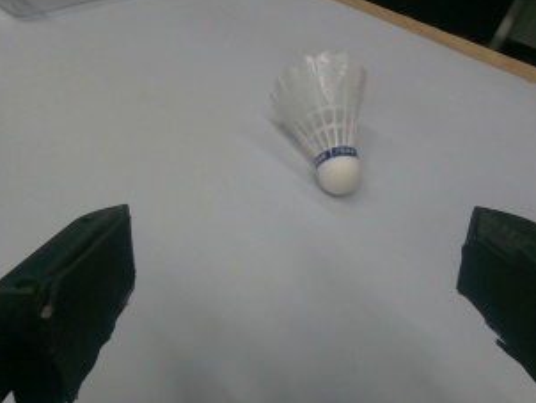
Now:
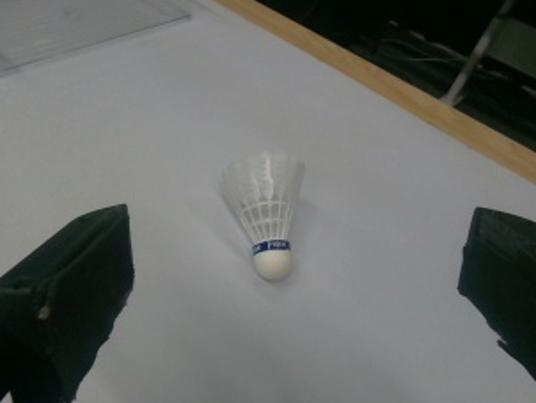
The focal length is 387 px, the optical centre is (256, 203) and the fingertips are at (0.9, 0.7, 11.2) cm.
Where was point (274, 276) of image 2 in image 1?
[340, 189]
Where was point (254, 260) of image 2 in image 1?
[317, 171]
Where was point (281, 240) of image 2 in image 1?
[348, 147]
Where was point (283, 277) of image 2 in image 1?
[349, 191]
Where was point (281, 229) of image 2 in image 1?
[347, 135]
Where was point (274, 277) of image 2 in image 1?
[339, 191]
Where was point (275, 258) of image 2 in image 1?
[344, 164]
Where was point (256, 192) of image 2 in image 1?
[317, 97]
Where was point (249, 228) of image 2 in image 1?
[309, 139]
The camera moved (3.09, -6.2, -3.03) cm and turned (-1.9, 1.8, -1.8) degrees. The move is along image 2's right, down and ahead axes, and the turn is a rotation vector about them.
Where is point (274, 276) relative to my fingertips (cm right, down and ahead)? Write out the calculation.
Same point in image 1: (340, 189)
Lens distortion: small
With the camera's turn undone = (340, 189) rotated by (1.9, -1.8, 1.8) degrees = (328, 179)
Parallax in y = 179 − 276 = -97 px
Pixels from centre = 179 − 203 = -24 px
Depth = (focal length × move down − pixels from centre × move ahead) ÷ parallax = (387 × (-6.2) − (-24) × (-3.03)) ÷ (-97) = (-2399.4 − 72.72) ÷ (-97) = -2472.12 ÷ (-97) = 25.5 cm
Right of the camera = (x − centre x) × depth ÷ focal length = (274 − 256) × 25.5 ÷ 387 = 1.2 cm
Down from the camera = (y − centre y) × depth ÷ focal length = (276 − 203) × 25.5 ÷ 387 = 4.8 cm
From the fingertips = (right, down, depth) − fingertips = (1.2, 4.8, 25.5) − (0.9, 0.7, 11.2) = (0.3, 4.1, 14.3) cm
Would the fingertips close on that exact spot? no
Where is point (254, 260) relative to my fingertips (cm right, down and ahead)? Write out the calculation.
Same point in image 1: (317, 171)
Lens distortion: small
With the camera's turn undone = (317, 171) rotated by (1.9, -1.8, 1.8) degrees = (306, 160)
Parallax in y = 160 − 260 = -100 px
Pixels from centre = 160 − 203 = -43 px
Depth = (focal length × move down − pixels from centre × move ahead) ÷ parallax = (387 × (-6.2) − (-43) × (-3.03)) ÷ (-100) = (-2399.4 − 130.29) ÷ (-100) = -2529.69 ÷ (-100) = 25.3 cm
Right of the camera = (x − centre x) × depth ÷ focal length = (254 − 256) × 25.3 ÷ 387 = -0.1 cm
Down from the camera = (y − centre y) × depth ÷ focal length = (260 − 203) × 25.3 ÷ 387 = 3.7 cm
From the fingertips = (right, down, depth) − fingertips = (-0.1, 3.7, 25.3) − (0.9, 0.7, 11.2) = (-1.0, 3.0, 14.1) cm
Would the fingertips close on that exact spot? no
